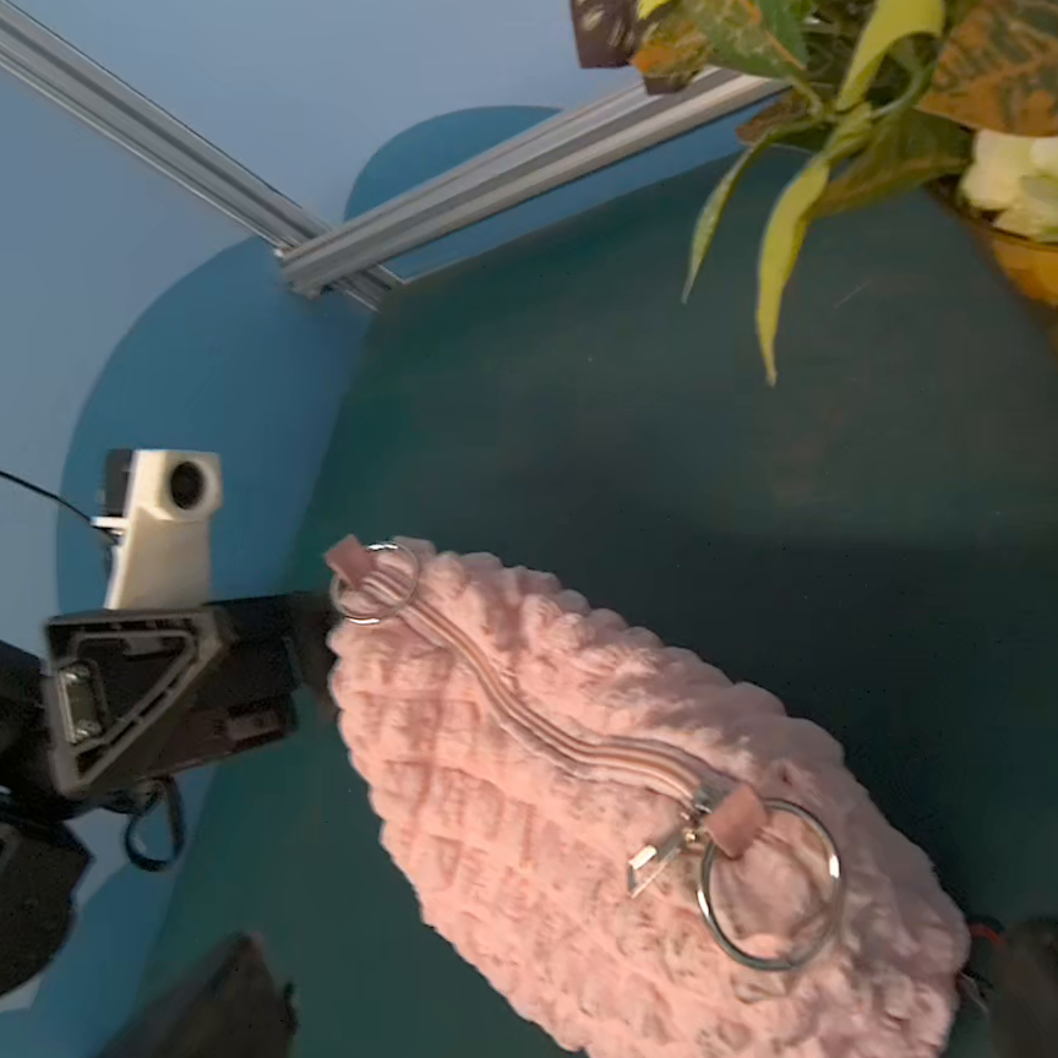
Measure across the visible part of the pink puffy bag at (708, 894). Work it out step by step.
Actual span ≈ 26.9 cm
Endpoints: (330, 682), (949, 1029)
Apparent span = √((949 - 330)² + (1029 - 682)²) = 710 px
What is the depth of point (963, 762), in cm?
33.6
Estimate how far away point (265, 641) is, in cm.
40.8
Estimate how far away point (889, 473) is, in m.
0.407
